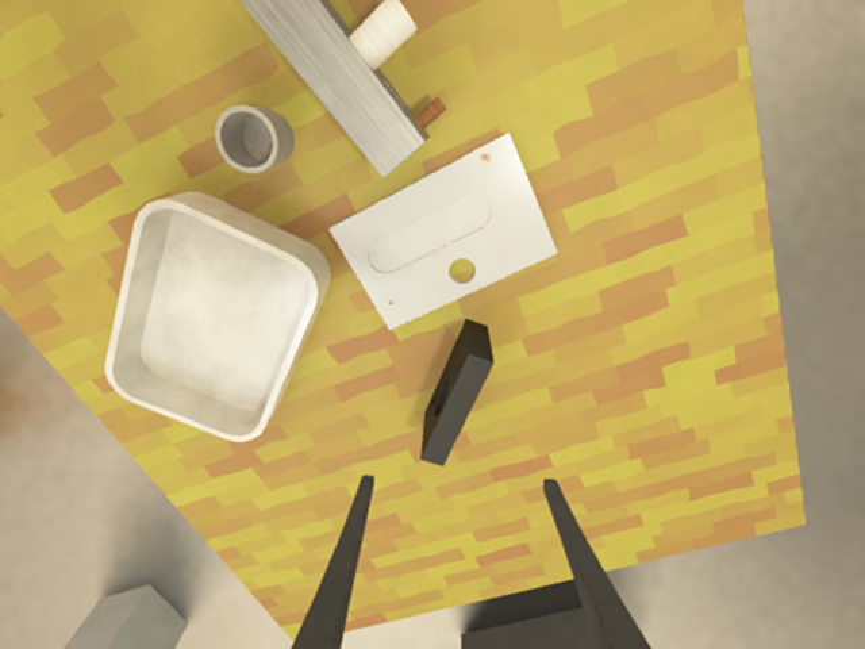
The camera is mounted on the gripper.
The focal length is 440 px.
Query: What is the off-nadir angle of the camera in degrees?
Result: around 25 degrees
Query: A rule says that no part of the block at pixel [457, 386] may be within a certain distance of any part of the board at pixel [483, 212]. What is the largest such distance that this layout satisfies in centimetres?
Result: around 2.7 cm
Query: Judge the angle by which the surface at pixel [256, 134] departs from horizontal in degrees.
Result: around 0 degrees
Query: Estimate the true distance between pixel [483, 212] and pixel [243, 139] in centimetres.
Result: around 23.3 cm
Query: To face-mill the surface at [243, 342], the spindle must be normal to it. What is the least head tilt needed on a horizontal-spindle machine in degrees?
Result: around 90 degrees
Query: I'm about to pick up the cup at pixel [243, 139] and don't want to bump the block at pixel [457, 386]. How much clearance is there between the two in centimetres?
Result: around 23.6 cm
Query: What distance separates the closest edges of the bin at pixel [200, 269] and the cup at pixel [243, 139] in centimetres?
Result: around 5.0 cm
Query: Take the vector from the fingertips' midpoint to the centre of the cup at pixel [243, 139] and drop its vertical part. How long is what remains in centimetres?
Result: around 20.6 cm
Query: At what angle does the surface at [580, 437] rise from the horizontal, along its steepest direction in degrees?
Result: around 0 degrees
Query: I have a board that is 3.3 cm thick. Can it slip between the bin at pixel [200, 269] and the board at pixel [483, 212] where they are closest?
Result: no
